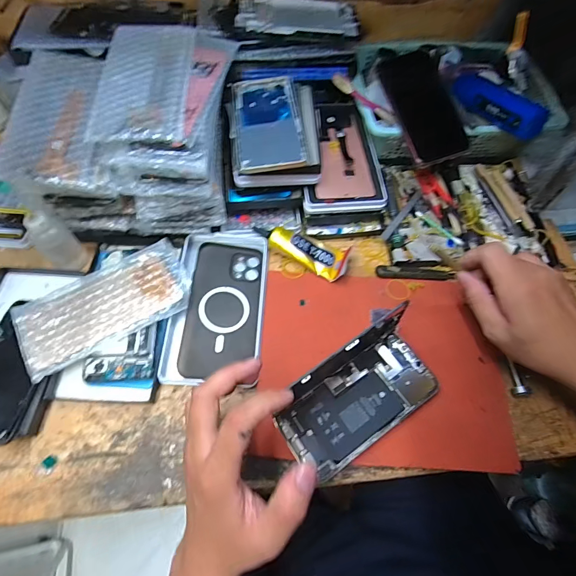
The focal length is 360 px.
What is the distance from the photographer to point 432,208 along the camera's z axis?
1.547ft

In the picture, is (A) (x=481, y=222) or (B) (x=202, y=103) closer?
(B) (x=202, y=103)

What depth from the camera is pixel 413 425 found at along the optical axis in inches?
14.02

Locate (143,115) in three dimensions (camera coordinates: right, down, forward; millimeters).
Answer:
(-134, -160, 335)

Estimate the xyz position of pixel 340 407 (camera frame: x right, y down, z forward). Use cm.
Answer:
(5.1, 11.8, 35.6)

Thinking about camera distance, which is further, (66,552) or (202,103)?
(66,552)

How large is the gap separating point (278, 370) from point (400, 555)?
0.269 m

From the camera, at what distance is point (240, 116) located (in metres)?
0.434

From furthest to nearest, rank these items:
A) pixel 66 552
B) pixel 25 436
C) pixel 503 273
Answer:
pixel 66 552
pixel 25 436
pixel 503 273

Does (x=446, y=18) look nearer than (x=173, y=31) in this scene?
No

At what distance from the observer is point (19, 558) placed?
2.796 ft

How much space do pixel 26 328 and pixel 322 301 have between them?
1.016ft

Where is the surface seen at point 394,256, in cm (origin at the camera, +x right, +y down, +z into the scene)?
(13.1, -3.9, 44.8)

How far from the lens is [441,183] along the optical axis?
0.480 m

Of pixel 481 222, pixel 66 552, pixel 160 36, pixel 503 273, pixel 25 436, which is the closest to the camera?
pixel 503 273

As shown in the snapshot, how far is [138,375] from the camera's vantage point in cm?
36.3

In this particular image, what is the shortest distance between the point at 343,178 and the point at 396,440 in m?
0.301

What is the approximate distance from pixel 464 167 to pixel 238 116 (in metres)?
0.319

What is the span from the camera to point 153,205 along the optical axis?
382 millimetres

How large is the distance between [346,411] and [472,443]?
0.415 ft

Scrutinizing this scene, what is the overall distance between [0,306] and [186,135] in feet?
0.934

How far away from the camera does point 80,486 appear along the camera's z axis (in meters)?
0.329

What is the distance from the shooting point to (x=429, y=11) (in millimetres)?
495
